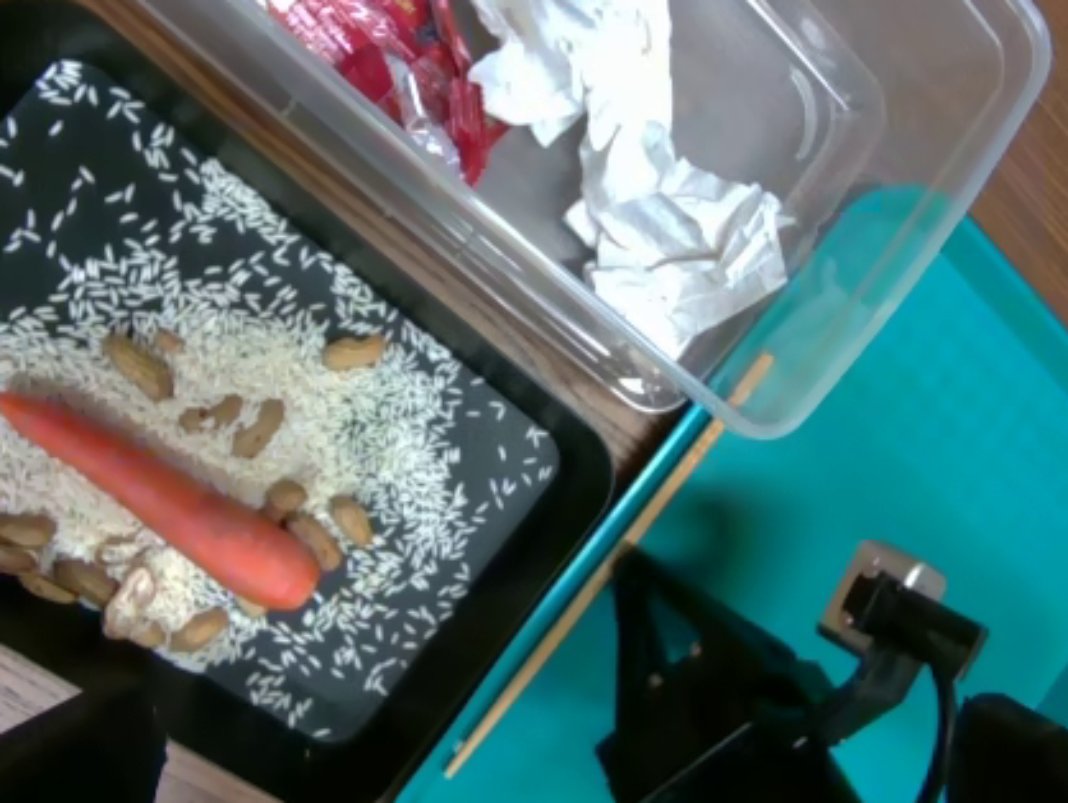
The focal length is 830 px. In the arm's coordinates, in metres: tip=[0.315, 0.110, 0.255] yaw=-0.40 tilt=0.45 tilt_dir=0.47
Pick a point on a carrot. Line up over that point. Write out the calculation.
Carrot: at (238, 545)
Going straight down, the gripper lands at: (366, 438)
Error right in the picture ~ -0.049 m
Error up in the picture ~ -0.036 m
Picture right, in the arm's axes = (cos(yaw), sin(yaw)) = (cos(-0.40), sin(-0.40)) = (0.921, -0.389)
Picture up, in the arm's axes = (-sin(yaw), cos(yaw)) = (0.389, 0.921)
Move = error right * picture right + error up * picture up = -0.049 * (0.921, -0.389) + (-0.036) * (0.389, 0.921) = (-0.059, -0.014) m
Target = tip + move = (0.315, 0.110) + (-0.059, -0.014) = (0.256, 0.096) m
Length of the move = sqrt((-0.059)**2 + (-0.014)**2) = 0.061 m
Lined up before the move (within 0.02 m)? 0.061 >= 0.02, so no
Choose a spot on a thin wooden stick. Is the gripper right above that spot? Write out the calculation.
Thin wooden stick: at (581, 604)
Going straight down, the gripper lands at: (366, 438)
Error right in the picture ~ 0.093 m
Error up in the picture ~ -0.077 m
Picture right, in the arm's axes = (cos(yaw), sin(yaw)) = (cos(-0.40), sin(-0.40)) = (0.921, -0.389)
Picture up, in the arm's axes = (-sin(yaw), cos(yaw)) = (0.389, 0.921)
Move = error right * picture right + error up * picture up = 0.093 * (0.921, -0.389) + (-0.077) * (0.389, 0.921) = (0.056, -0.107) m
Target = tip + move = (0.315, 0.110) + (0.056, -0.107) = (0.371, 0.003) m
Length of the move = sqrt(0.056**2 + (-0.107)**2) = 0.121 m
Lined up (within 0.02 m)? 0.121 >= 0.02, so no
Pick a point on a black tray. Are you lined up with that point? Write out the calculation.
Black tray: at (29, 31)
Going straight down, the gripper lands at: (366, 438)
Error right in the picture ~ -0.113 m
Error up in the picture ~ 0.144 m
Picture right, in the arm's axes = (cos(yaw), sin(yaw)) = (cos(-0.40), sin(-0.40)) = (0.921, -0.389)
Picture up, in the arm's axes = (-sin(yaw), cos(yaw)) = (0.389, 0.921)
Move = error right * picture right + error up * picture up = -0.113 * (0.921, -0.389) + 0.144 * (0.389, 0.921) = (-0.048, 0.177) m
Target = tip + move = (0.315, 0.110) + (-0.048, 0.177) = (0.267, 0.287) m
Length of the move = sqrt((-0.048)**2 + 0.177**2) = 0.183 m
Lined up (within 0.02 m)? 0.183 >= 0.02, so no
